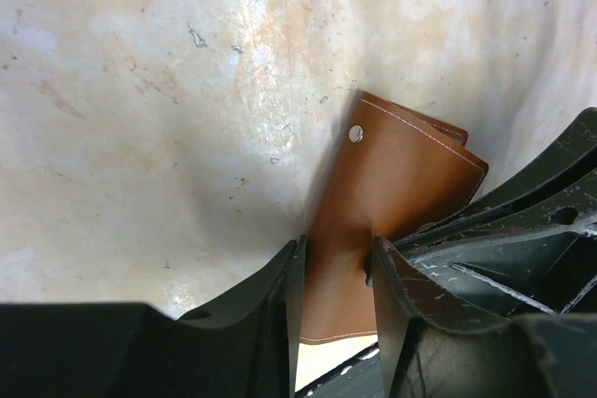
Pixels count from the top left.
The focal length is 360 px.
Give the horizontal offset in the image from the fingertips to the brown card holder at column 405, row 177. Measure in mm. 29 mm to the right
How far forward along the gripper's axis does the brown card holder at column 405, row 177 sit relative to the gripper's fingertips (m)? 0.023 m
